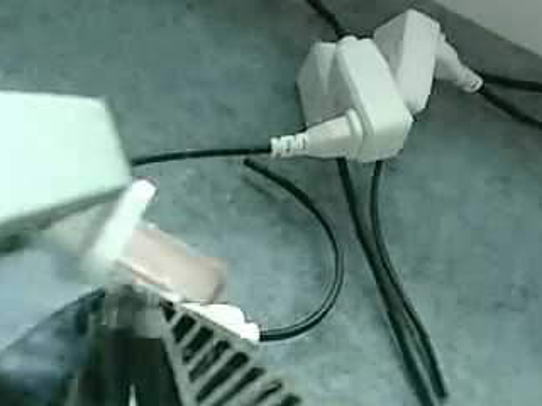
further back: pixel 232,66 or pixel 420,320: pixel 232,66
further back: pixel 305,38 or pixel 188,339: pixel 305,38
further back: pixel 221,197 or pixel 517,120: pixel 517,120
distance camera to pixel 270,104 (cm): 36.8
